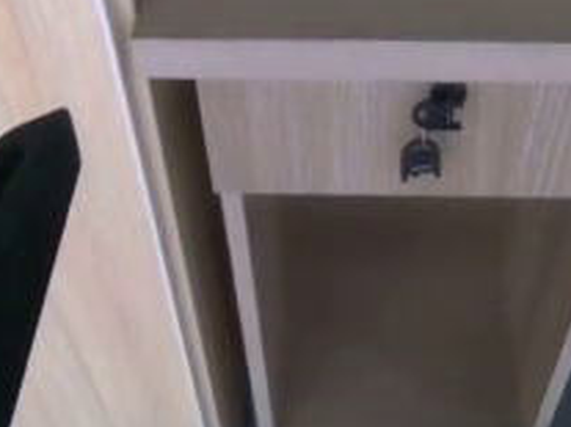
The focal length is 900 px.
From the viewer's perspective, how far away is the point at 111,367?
75.1 centimetres

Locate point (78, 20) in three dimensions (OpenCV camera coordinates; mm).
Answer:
(-107, -100, 474)

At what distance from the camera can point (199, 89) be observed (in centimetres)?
52.8

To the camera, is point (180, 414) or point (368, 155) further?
point (180, 414)

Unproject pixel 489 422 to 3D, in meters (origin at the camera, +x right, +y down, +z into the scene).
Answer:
(0.219, 0.224, 0.953)

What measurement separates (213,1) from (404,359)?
1.952 feet

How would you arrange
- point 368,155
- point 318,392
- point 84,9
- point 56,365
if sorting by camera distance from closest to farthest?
1. point 84,9
2. point 368,155
3. point 56,365
4. point 318,392

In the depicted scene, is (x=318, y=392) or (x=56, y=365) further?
(x=318, y=392)

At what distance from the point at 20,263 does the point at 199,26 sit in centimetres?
39.4

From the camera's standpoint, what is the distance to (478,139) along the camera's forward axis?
54.8cm

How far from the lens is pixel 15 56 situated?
496mm

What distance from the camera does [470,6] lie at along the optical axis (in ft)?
1.629

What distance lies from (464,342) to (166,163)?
0.544 m

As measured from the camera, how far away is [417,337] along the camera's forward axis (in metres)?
1.015

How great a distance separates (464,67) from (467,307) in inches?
23.20

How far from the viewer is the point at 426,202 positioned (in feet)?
3.675

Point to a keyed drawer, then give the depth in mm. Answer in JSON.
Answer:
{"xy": [428, 139], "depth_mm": 530}

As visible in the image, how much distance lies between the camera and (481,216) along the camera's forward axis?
110.5 centimetres
